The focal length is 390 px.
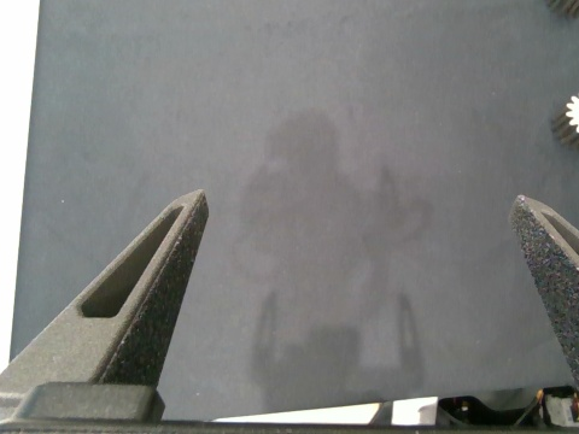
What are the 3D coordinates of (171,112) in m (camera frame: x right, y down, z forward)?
(-0.106, -0.096, 0.369)

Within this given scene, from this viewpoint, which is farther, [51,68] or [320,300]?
[51,68]

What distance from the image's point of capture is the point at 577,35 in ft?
1.146

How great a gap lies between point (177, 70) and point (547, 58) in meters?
0.350

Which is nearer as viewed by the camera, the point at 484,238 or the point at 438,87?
the point at 484,238

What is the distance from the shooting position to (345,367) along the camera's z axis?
30.6 cm

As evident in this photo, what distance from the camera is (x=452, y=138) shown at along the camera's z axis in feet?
1.112

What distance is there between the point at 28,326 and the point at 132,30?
0.281 m

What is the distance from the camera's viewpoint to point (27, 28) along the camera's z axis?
0.403 metres

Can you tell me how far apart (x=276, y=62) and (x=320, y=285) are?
212 millimetres

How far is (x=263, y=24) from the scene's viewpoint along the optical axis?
1.252 feet

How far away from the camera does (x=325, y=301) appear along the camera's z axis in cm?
31.8

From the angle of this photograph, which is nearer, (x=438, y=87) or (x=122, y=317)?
(x=122, y=317)

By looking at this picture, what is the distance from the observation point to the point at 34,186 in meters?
0.363

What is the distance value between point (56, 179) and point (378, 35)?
323 millimetres

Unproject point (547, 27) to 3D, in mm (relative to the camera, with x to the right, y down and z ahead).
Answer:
(250, -185, 354)

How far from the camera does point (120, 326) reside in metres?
0.077

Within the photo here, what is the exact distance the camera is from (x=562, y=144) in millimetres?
328

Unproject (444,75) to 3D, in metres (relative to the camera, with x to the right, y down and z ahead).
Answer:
(0.146, -0.133, 0.354)

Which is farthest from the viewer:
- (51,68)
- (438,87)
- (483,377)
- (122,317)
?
(51,68)

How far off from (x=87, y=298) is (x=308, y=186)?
0.878 feet

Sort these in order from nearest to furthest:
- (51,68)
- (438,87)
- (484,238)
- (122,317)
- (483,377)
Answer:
(122,317) < (483,377) < (484,238) < (438,87) < (51,68)

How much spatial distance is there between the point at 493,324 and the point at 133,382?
0.986ft
